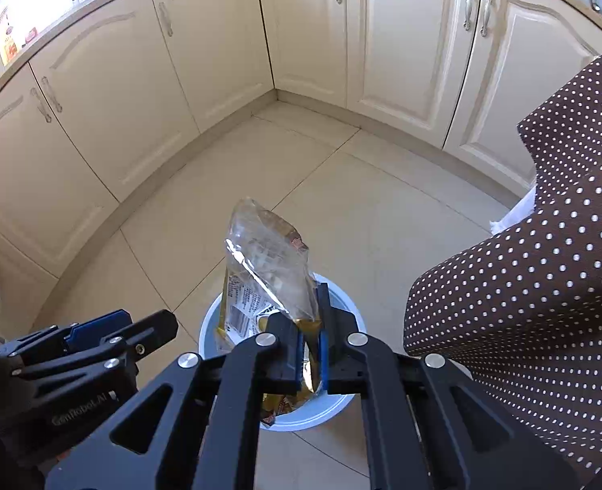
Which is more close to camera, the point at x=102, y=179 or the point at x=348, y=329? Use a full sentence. Out of the point at x=102, y=179 and the point at x=348, y=329, closest to the camera is the point at x=348, y=329.
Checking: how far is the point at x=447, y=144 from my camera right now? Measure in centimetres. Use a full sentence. Relative to the camera, the point at x=447, y=144 sits at a depth of 67.5 centimetres.
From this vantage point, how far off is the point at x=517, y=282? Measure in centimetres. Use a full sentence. The image puts the point at x=517, y=282 at a depth of 12.2 centimetres.
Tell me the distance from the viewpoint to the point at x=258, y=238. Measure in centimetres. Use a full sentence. From where the picture was taken, the point at x=258, y=238 is about 13.0 centimetres away.
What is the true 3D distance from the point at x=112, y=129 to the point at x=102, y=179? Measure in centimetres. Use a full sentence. The Euclidean distance from the point at x=112, y=129 to the point at x=102, y=179 measures 18.1 centimetres.
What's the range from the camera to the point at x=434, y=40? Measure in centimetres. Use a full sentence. Judging by eye, the point at x=434, y=40 is 43.3 centimetres from the camera.
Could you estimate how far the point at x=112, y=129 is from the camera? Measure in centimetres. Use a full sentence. The camera is separated from the point at x=112, y=129 by 57.7 centimetres.
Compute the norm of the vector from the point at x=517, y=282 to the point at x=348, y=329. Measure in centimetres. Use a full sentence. The straight-line distance between the point at x=517, y=282 and the point at x=348, y=329 is 13.5 centimetres.
